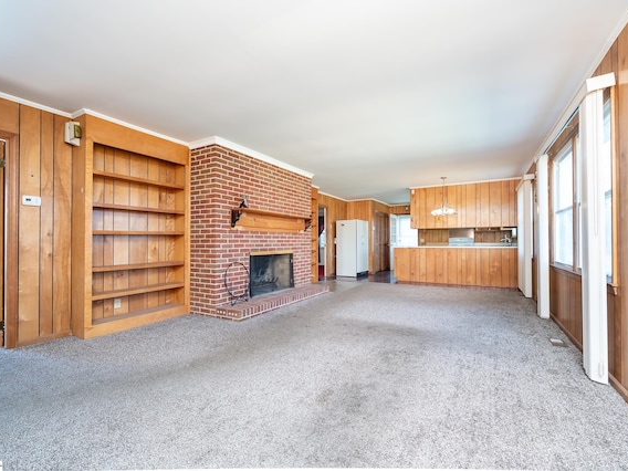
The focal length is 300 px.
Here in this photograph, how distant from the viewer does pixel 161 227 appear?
4.16 metres

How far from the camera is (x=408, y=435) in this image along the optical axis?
4.91 feet

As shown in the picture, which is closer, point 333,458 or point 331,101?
point 333,458

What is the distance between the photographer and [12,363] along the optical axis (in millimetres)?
2566

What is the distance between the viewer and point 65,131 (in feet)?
10.7

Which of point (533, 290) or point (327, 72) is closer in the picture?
point (327, 72)

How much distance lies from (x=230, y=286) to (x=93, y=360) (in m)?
1.76

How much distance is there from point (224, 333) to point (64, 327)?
5.43ft

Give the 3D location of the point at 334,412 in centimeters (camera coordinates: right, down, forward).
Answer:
(12, 101, 171)

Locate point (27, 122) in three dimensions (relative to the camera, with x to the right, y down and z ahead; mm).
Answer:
(-2763, -1095, 3027)

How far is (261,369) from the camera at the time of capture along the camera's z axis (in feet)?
7.61

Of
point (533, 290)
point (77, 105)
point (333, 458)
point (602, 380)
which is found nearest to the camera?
point (333, 458)

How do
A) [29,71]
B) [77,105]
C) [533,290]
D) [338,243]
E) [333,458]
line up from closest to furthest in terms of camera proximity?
[333,458] → [29,71] → [77,105] → [533,290] → [338,243]

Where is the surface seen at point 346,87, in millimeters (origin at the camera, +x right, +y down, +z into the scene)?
(296, -1315, 2680)

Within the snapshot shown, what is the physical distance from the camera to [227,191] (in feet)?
13.6

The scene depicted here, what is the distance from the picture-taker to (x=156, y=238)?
13.4 feet

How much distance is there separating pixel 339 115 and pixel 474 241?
18.4 feet

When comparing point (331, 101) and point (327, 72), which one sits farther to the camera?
point (331, 101)

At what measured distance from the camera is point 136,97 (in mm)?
2930

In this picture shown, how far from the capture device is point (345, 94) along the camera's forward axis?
2801mm

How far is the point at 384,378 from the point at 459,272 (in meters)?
5.37

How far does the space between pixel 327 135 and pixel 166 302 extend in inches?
123

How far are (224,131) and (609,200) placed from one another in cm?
384
